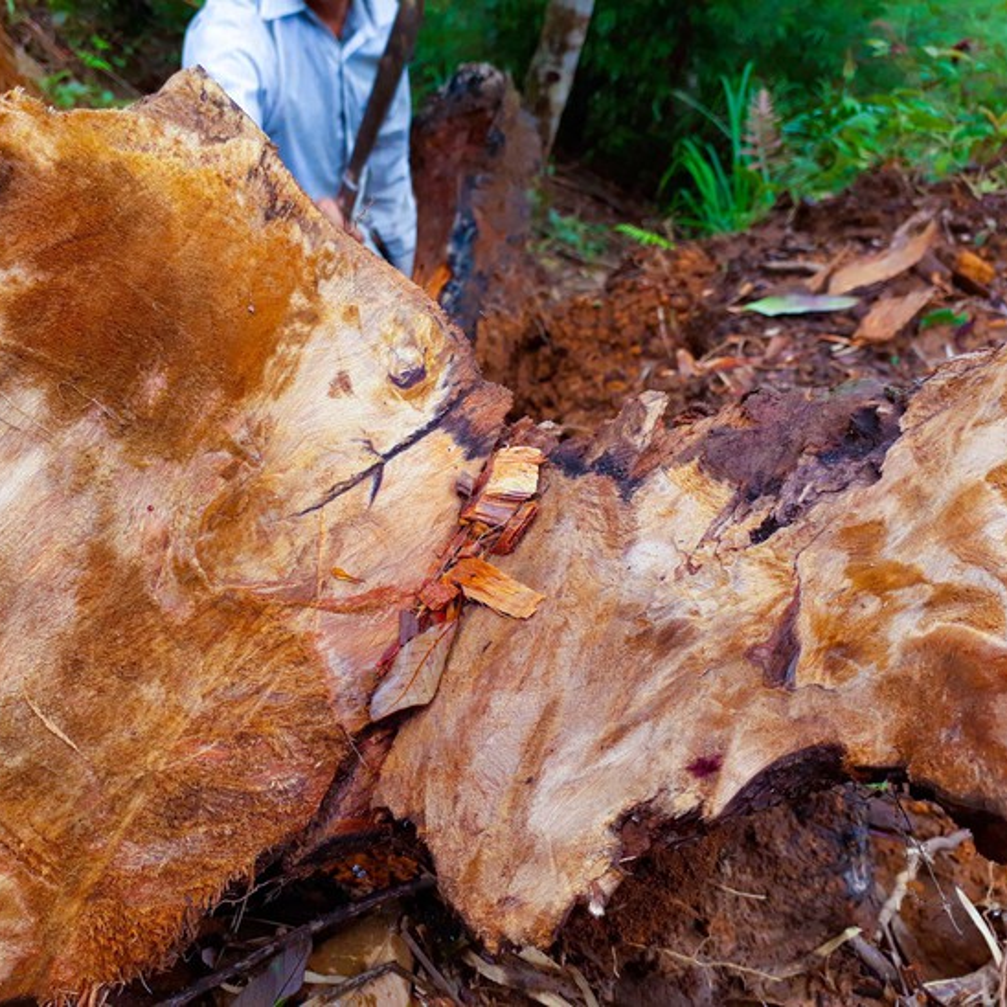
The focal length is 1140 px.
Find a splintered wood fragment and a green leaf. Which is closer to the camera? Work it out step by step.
Splintered wood fragment: pixel (746, 640), depth ≈ 102.6 cm
Green leaf: pixel (800, 304), depth ≈ 180.3 cm
Depths: 102.6 < 180.3
Closer to the camera: splintered wood fragment
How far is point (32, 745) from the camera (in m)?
0.999
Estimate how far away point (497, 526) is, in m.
1.117
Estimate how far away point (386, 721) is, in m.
1.084
